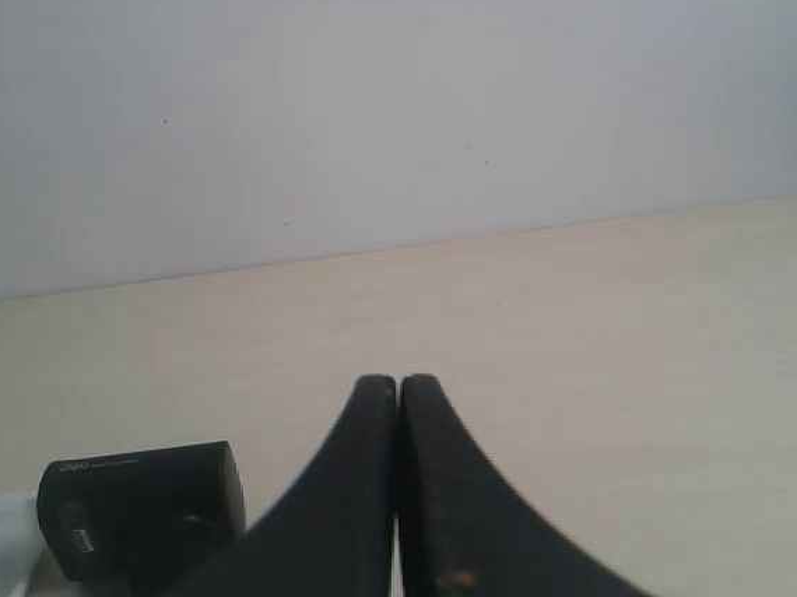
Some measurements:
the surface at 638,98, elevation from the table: 12.5cm.
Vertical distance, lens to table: 29.5cm.
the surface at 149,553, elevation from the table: 2.9cm.
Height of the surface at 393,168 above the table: 8.8cm.
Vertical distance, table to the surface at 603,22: 19.9cm.
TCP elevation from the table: 21.9cm.
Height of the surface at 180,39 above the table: 23.6cm.
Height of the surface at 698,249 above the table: 0.0cm.
